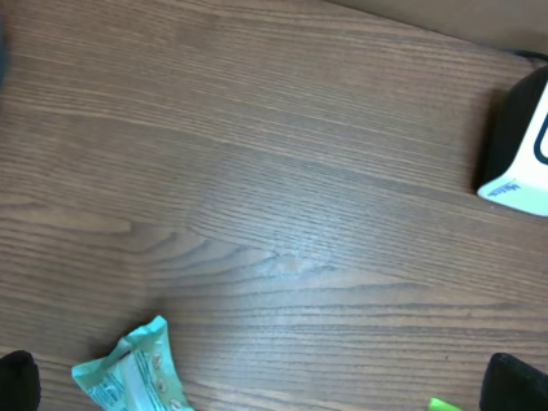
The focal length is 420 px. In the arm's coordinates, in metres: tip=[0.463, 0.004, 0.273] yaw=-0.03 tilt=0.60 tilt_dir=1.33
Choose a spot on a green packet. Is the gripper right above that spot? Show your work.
Green packet: pixel (130, 381)
Spot straight below the gripper: (205, 306)
Error right in the image ≈ -0.056 m
Error up in the image ≈ -0.054 m
Image right, in the arm's axes = (cos(yaw), sin(yaw)) = (cos(-0.03), sin(-0.03)) = (1.000, -0.030)
Image up, in the arm's axes = (-sin(yaw), cos(yaw)) = (0.030, 1.000)
Move = error right × image right + error up × image up = -0.056 × (1.000, -0.030) + (-0.054) × (0.030, 1.000) = (-0.058, -0.052) m
New position = tip + move = (0.463, 0.004) + (-0.058, -0.052) = (0.405, -0.048) m
Distance to move = √((-0.058)² + (-0.052)²) = 0.078 m
Lined up (within 0.02 m)? 0.078 ≥ 0.02, so no
